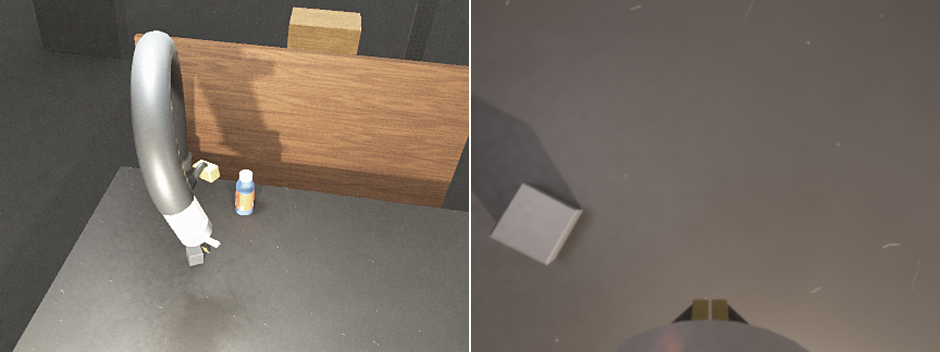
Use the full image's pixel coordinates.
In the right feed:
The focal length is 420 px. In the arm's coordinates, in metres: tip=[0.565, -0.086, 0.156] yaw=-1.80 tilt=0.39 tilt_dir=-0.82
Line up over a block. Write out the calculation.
Block: at (535, 223)
Where the gripper would land: (670, 269)
Gap right in the image: about -0.070 m
Gap up in the image: about 0.028 m
Image right, in the arm's axes = (cos(yaw), sin(yaw)) = (cos(-1.80), sin(-1.80)) = (-0.227, -0.974)
Image up, in the arm's axes = (-sin(yaw), cos(yaw)) = (0.974, -0.227)
Move = gap right * image right + gap up * image up = -0.070 * (-0.227, -0.974) + 0.028 * (0.974, -0.227) = (0.043, 0.062) m
Goal = tip + move = (0.565, -0.086) + (0.043, 0.062) = (0.608, -0.024) m
Distance to move = sqrt(0.043^2 + 0.062^2) = 0.075 m
Lined up before the move (within 0.02 m)? 0.075 >= 0.02, so no
